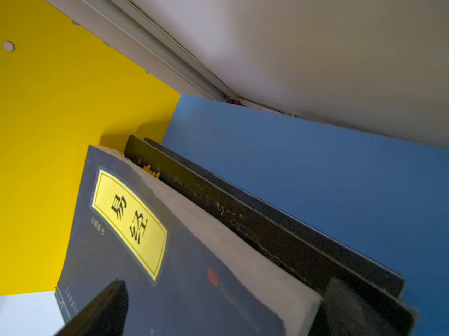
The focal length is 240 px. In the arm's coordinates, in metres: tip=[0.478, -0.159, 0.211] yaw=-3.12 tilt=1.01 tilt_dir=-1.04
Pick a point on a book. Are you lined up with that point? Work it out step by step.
Book: at (222, 313)
Going straight down, the gripper lands at: (224, 294)
Offset right in the image ≈ -0.002 m
Offset up in the image ≈ -0.006 m
Image right, in the arm's axes = (cos(yaw), sin(yaw)) = (cos(-3.12), sin(-3.12)) = (-1.000, -0.022)
Image up, in the arm's axes = (-sin(yaw), cos(yaw)) = (0.022, -1.000)
Move = offset right · image right + offset up · image up = -0.002 · (-1.000, -0.022) + (-0.006) · (0.022, -1.000) = (0.002, 0.006) m
Goal = tip + move = (0.478, -0.159) + (0.002, 0.006) = (0.480, -0.153) m
Length of the move = √(0.002² + 0.006²) = 0.006 m
Lined up (within 0.02 m)? 0.006 < 0.02, so yes
